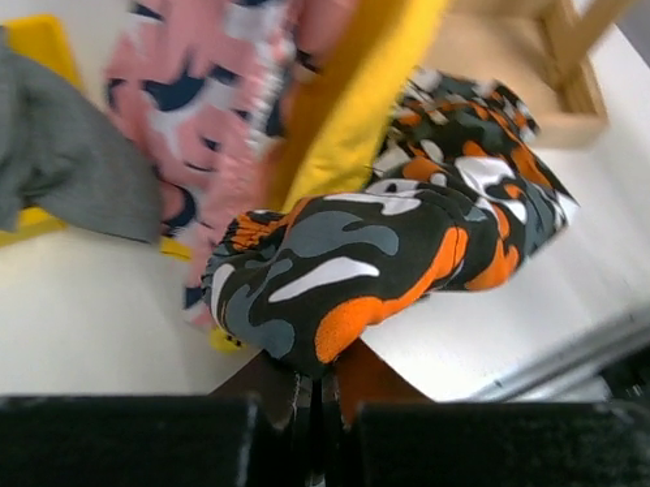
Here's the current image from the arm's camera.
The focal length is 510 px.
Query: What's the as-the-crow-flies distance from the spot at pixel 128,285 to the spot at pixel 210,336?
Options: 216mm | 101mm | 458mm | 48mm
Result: 101mm
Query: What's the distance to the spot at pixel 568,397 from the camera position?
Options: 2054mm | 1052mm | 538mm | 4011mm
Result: 538mm
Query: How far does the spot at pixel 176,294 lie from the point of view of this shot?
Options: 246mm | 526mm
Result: 526mm
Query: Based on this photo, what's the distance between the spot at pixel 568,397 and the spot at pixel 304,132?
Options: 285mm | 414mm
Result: 414mm
